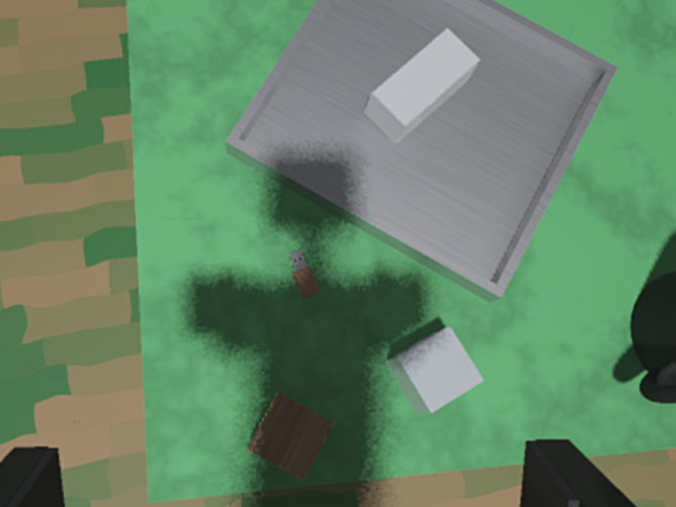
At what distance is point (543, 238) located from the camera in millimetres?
433

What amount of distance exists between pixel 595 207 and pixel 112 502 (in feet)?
1.187

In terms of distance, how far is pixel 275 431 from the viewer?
348 millimetres

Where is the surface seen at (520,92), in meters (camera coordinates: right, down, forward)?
(0.126, -0.111, 0.454)

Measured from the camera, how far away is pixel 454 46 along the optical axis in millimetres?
422

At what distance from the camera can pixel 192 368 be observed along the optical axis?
0.384 meters

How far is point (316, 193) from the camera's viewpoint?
1.315ft

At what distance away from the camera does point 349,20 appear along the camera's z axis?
451mm

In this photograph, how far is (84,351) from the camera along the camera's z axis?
1.243 feet

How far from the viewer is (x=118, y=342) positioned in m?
0.383

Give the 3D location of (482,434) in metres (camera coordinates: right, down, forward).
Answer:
(0.089, 0.112, 0.397)

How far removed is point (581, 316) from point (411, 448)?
14.1 centimetres
